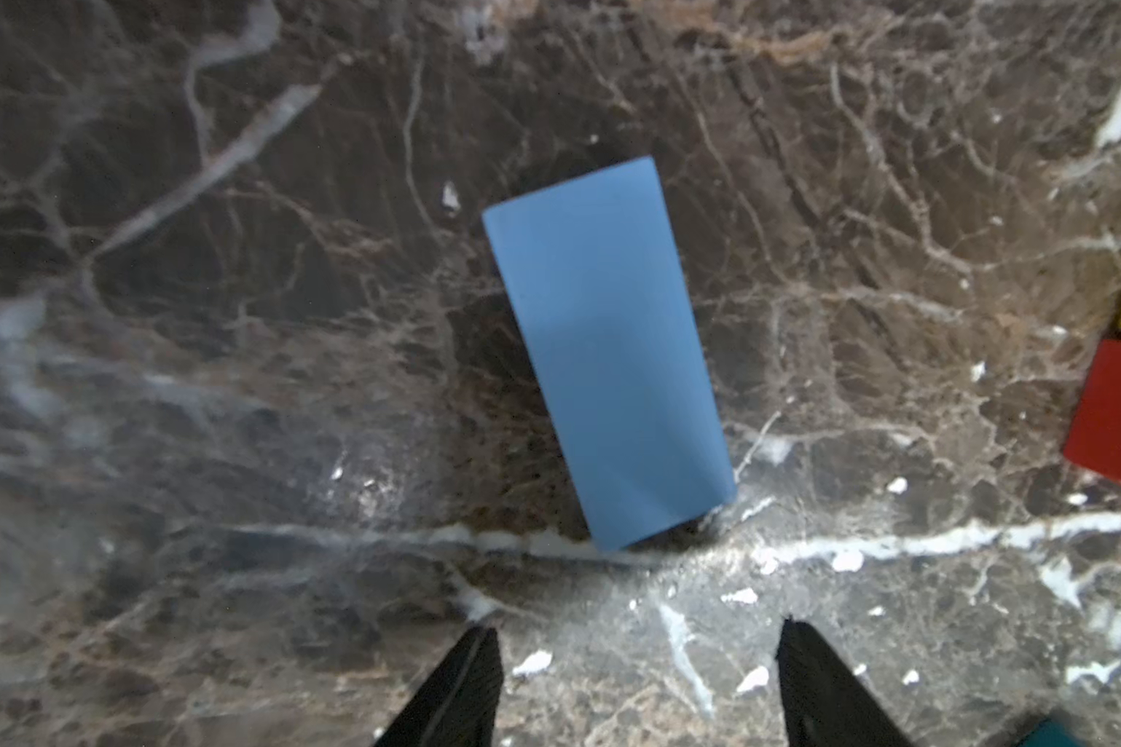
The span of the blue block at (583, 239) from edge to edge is 1.1 in.
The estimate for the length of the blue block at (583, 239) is 2.4 in.
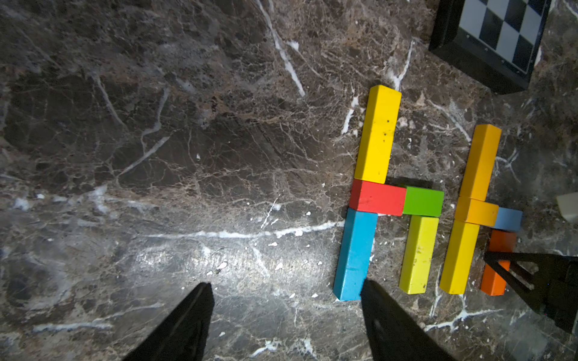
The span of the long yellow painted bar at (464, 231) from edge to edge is 1.3 in.
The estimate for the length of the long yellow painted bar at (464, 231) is 3.5 in.
